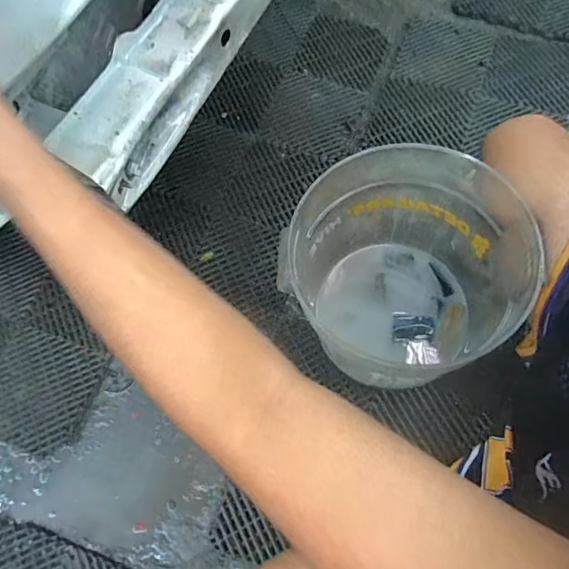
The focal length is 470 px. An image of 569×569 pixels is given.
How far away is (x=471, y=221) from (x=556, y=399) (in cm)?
32.0

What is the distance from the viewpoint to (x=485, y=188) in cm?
63.2

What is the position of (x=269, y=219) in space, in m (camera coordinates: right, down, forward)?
(-0.031, -0.133, 0.950)

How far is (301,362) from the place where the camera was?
836 millimetres

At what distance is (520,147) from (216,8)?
0.425m

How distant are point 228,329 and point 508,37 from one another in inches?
42.01

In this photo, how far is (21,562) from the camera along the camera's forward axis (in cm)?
75.1

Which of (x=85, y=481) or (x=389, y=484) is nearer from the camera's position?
(x=389, y=484)

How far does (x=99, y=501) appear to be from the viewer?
783mm

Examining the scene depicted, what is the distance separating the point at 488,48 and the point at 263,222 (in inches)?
25.12

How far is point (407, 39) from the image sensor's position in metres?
1.070

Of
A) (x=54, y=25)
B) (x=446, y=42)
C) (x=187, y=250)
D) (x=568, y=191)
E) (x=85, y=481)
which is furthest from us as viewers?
(x=446, y=42)

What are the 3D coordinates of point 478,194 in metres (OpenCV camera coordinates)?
(0.268, -0.125, 0.647)

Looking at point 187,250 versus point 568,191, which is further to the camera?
point 187,250

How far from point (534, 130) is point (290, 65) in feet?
2.085

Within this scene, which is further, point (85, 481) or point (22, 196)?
point (85, 481)

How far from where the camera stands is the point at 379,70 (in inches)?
42.06

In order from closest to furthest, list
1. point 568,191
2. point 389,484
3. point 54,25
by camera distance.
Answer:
point 389,484 < point 54,25 < point 568,191

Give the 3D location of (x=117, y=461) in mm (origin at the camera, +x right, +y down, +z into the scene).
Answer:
(-288, 304, 805)

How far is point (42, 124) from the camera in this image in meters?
0.510

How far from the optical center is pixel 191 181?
97.3 cm

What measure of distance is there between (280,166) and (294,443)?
82.5 cm

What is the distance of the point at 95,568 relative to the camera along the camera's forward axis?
745mm
